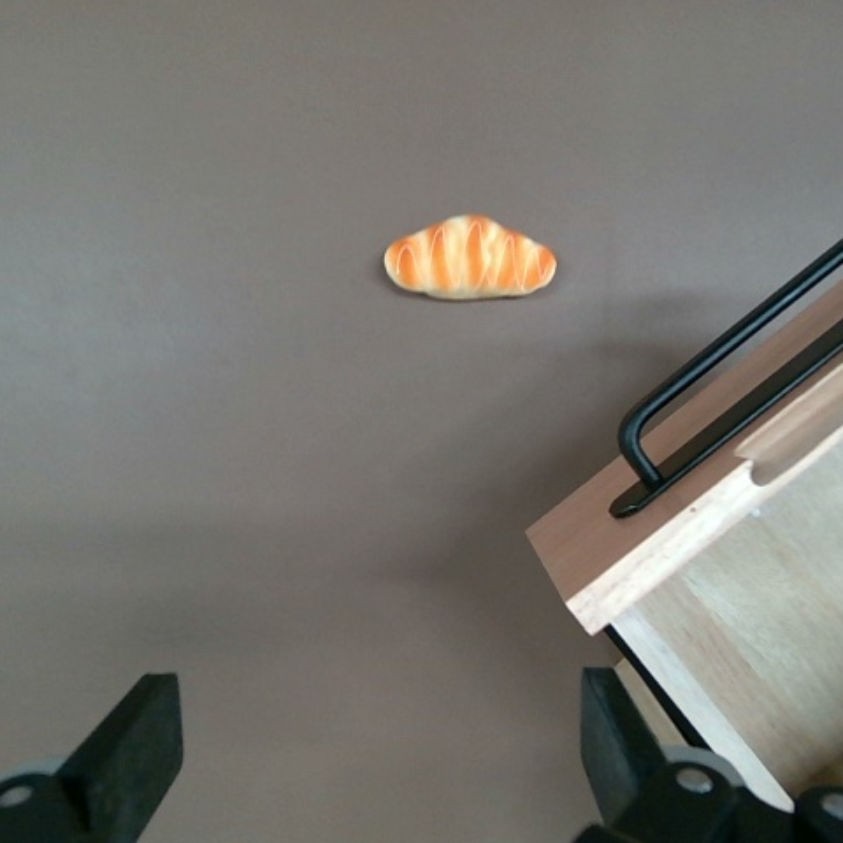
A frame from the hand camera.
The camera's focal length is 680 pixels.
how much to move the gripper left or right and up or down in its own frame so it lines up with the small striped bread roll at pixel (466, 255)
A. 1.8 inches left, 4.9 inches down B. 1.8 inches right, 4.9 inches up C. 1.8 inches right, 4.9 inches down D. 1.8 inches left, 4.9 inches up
B
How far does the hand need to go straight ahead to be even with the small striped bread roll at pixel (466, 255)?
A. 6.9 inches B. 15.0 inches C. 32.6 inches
B
